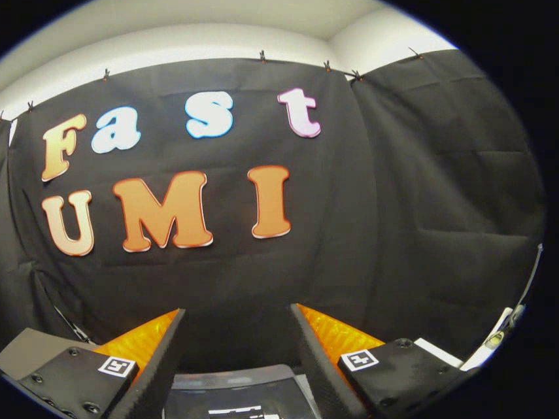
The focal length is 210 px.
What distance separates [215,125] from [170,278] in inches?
30.34

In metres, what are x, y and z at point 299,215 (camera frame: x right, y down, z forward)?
(0.088, 0.028, 0.916)

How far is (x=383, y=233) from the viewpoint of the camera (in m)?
0.972

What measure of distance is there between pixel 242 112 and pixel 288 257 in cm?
75.9

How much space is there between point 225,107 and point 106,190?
0.662 m

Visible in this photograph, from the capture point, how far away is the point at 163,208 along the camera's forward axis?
2.484ft

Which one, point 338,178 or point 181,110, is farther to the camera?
point 338,178

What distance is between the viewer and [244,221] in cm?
85.1

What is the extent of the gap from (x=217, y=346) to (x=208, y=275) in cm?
46.3

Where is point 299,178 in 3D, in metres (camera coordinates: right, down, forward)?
(0.087, -0.151, 0.915)

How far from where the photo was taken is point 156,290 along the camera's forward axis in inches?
29.43

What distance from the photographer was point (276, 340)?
90.7 cm

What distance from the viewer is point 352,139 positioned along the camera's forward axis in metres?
0.991

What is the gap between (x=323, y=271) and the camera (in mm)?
954

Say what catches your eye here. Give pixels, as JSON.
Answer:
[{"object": "black cloth wall", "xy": [433, 211]}, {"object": "washing machine", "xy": [240, 414]}]

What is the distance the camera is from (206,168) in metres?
0.807

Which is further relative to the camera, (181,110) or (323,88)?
(323,88)
